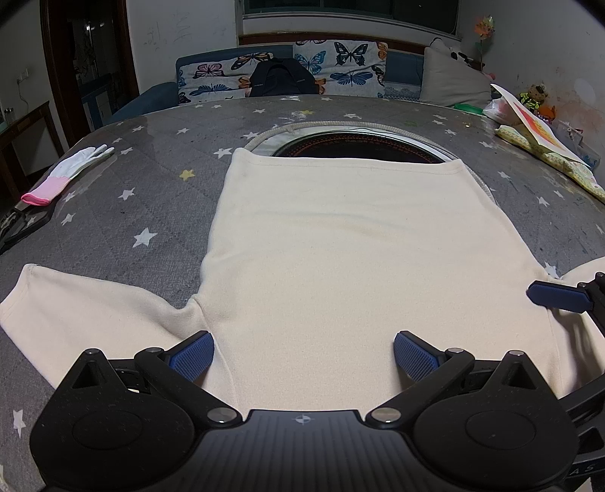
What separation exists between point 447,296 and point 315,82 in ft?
5.587

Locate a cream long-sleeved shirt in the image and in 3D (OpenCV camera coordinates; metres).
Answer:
(340, 257), at (0.025, -0.005, 0.191)

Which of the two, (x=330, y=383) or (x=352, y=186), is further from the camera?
(x=352, y=186)

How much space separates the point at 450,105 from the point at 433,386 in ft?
6.486

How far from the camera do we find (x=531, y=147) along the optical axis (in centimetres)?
37.4

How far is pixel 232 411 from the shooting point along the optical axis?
0.061m

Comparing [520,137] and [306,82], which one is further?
[306,82]

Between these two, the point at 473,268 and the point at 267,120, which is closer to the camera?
the point at 473,268

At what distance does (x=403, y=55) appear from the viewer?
1368 millimetres

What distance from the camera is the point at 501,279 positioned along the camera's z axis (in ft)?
0.583

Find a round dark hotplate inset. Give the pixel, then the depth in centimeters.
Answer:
(359, 150), 32.4 centimeters

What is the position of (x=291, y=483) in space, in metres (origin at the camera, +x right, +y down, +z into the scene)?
(-0.002, 0.039, 0.039)

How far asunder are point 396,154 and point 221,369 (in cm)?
31.0

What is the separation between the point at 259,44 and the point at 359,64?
0.683 metres

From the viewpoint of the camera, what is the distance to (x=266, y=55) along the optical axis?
1.337 m

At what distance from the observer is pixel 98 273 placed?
0.186m

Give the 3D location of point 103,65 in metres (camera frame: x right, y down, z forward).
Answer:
(-2.099, -2.080, 1.772)

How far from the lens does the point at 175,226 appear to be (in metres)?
0.223

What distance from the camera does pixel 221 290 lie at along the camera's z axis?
163mm
